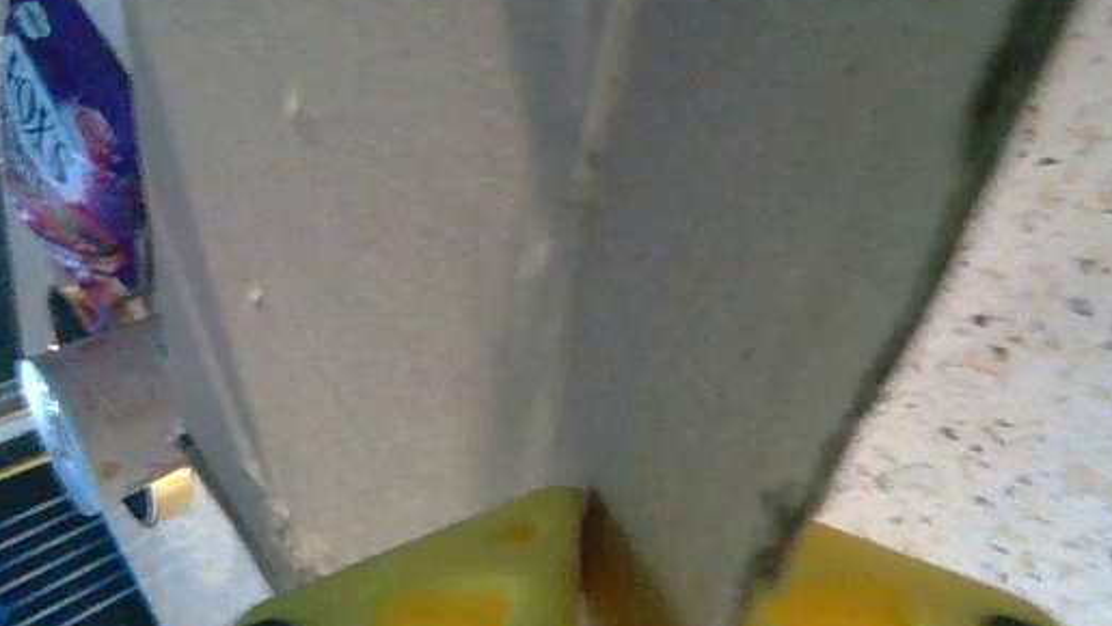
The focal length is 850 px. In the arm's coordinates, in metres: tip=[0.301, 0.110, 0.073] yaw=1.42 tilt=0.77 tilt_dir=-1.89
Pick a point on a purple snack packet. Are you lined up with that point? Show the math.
Purple snack packet: at (72, 178)
Spot straight below the gripper: (903, 336)
Offset right in the picture ≈ -0.352 m
Offset up in the picture ≈ -0.035 m, ignoring height (the point only appears above the landing spot because of the viewpoint)
Picture right, in the arm's axes = (cos(yaw), sin(yaw)) = (cos(1.42), sin(1.42)) = (0.150, 0.989)
Picture up, in the arm's axes = (-sin(yaw), cos(yaw)) = (-0.989, 0.150)
Move = offset right · picture right + offset up · picture up = -0.352 · (0.150, 0.989) + (-0.035) · (-0.989, 0.150) = (-0.018, -0.353) m
New position = tip + move = (0.301, 0.110) + (-0.018, -0.353) = (0.283, -0.243) m
Length of the move = √((-0.018)² + (-0.353)²) = 0.353 m
Lined up (within 0.02 m)? 0.353 ≥ 0.02, so no
